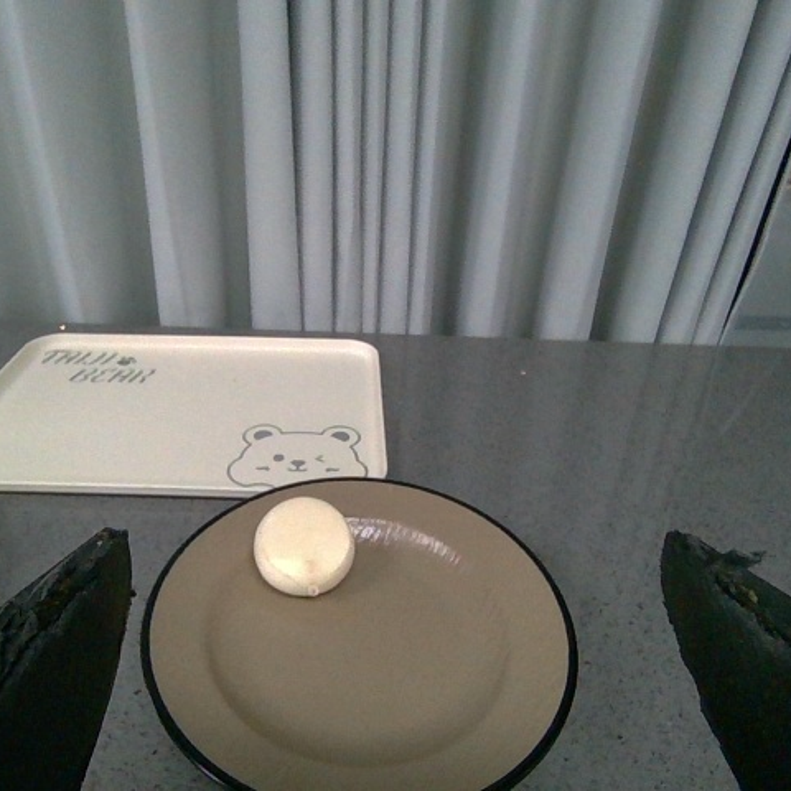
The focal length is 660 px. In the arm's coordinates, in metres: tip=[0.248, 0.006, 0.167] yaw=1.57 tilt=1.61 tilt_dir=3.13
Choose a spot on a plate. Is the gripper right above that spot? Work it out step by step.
Plate: at (424, 676)
Spot straight below the gripper: below the picture
Error right in the picture ~ 0.037 m
Error up in the picture ~ 0.160 m
Picture right, in the arm's axes = (cos(yaw), sin(yaw)) = (cos(1.57), sin(1.57)) = (0.001, 1.000)
Picture up, in the arm's axes = (-sin(yaw), cos(yaw)) = (-1.000, 0.001)
Move = error right * picture right + error up * picture up = 0.037 * (0.001, 1.000) + 0.160 * (-1.000, 0.001) = (-0.160, 0.037) m
New position = tip + move = (0.248, 0.006) + (-0.160, 0.037) = (0.088, 0.043) m
Distance to move = sqrt((-0.160)**2 + 0.037**2) = 0.164 m
Lined up (within 0.02 m)? 0.164 >= 0.02, so no
